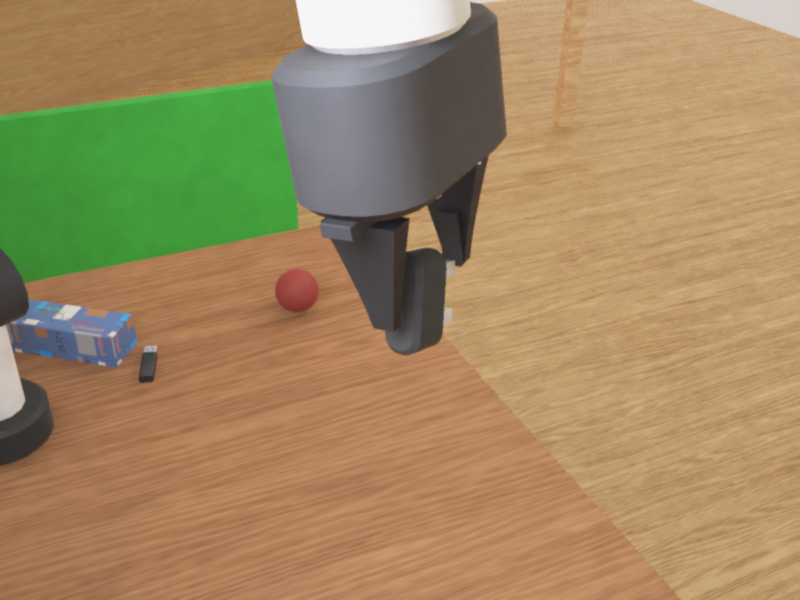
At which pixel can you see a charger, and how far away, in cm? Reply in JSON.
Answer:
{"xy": [422, 302], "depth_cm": 37.1}

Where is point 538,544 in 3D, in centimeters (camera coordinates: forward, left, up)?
(69.4, -10.6, -18.8)

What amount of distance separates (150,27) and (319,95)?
4.316 meters

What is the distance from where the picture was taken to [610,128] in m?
4.005

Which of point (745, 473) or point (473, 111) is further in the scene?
point (745, 473)

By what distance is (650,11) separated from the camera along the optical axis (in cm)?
571.9

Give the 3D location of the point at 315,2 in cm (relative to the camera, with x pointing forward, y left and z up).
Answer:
(30.9, 2.9, 10.2)

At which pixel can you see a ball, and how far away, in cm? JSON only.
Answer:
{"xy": [296, 290], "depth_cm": 93.4}

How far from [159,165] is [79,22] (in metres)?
3.165

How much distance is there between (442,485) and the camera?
29.39 inches

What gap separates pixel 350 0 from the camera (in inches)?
11.84

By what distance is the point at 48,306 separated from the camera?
35.47 inches

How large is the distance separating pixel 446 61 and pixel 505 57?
4.732 metres

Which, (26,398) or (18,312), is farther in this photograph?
(26,398)

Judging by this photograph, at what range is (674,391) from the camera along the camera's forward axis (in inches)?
94.66

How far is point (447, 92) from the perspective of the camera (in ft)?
1.051

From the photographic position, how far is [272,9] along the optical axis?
478.0cm

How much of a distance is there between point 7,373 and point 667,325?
7.314 ft

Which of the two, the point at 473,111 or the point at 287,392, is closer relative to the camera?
the point at 473,111
